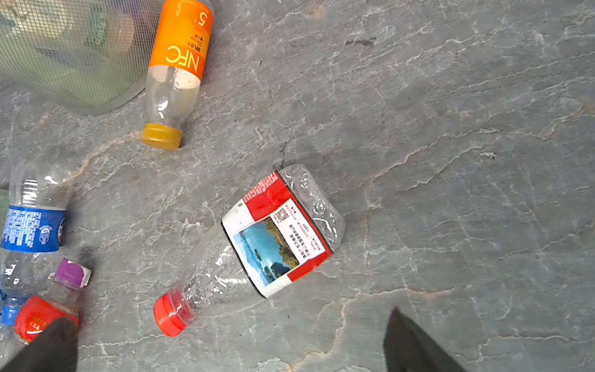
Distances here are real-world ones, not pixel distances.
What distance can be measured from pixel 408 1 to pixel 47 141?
0.460 meters

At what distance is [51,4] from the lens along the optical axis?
266 millimetres

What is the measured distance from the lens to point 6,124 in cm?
45.6

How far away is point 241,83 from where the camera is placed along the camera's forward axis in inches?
14.99

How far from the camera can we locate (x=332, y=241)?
0.296 meters

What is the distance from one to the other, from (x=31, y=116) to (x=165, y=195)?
265 mm

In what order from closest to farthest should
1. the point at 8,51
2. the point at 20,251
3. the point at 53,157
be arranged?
the point at 8,51, the point at 20,251, the point at 53,157

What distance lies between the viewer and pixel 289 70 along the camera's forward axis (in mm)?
371

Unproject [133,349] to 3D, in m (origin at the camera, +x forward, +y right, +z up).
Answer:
(0.343, -0.157, -0.144)

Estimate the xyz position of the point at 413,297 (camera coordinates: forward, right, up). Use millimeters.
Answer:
(307, 83, -75)

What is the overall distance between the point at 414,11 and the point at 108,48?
307mm

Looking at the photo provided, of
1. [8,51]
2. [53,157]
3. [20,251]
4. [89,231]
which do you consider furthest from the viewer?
[53,157]

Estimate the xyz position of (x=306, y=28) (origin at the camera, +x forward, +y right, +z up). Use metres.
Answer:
(0.378, 0.009, 0.158)

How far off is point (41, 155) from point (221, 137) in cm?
26.2

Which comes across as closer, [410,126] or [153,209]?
[410,126]

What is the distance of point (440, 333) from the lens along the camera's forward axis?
0.299 meters

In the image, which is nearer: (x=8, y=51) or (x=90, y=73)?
(x=8, y=51)

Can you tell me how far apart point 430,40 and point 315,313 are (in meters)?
0.248

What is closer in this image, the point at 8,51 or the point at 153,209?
the point at 8,51

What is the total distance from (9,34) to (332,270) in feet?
1.100

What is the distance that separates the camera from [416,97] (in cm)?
33.8

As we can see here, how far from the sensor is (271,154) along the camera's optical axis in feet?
1.167

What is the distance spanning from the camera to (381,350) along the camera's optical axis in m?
0.303
